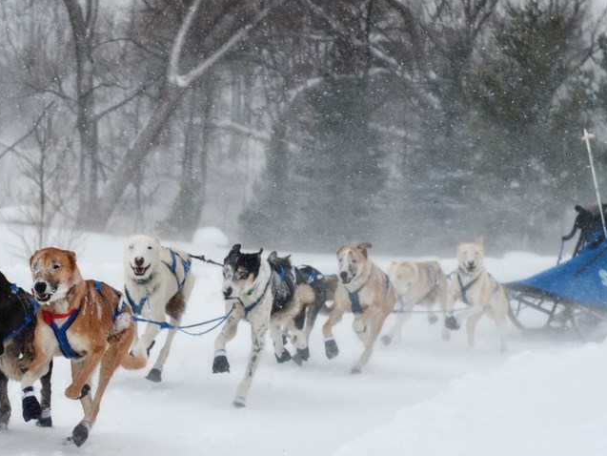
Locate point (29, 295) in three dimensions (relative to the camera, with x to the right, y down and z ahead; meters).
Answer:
(-1.58, 0.39, 5.39)

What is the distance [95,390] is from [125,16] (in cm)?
2340

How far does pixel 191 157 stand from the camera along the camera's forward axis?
93.9 ft

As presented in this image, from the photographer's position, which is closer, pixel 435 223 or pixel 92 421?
pixel 92 421

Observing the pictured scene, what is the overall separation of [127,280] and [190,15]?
17.0 metres

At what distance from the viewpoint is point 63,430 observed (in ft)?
18.8

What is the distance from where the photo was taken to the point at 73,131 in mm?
26723

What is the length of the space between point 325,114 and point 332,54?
110 inches

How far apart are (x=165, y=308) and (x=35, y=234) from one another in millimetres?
8277

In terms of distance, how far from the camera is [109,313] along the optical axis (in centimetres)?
552

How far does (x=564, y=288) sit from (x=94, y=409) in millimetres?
6335

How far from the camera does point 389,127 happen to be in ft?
81.8

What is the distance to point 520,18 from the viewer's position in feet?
69.8

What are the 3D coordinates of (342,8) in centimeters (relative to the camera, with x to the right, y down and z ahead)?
(106, -595, 2521)

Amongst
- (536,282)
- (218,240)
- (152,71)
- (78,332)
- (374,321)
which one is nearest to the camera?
(78,332)

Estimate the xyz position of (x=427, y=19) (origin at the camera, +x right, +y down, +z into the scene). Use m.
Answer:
(3.43, -5.76, 25.75)

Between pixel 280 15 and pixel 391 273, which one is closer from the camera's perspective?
pixel 391 273

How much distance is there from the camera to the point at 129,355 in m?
6.08

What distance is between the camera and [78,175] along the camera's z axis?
2676cm

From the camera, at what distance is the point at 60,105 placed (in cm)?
2963

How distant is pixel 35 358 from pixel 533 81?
705 inches

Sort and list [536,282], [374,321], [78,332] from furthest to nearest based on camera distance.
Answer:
[536,282]
[374,321]
[78,332]

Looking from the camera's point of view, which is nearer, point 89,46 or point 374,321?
point 374,321
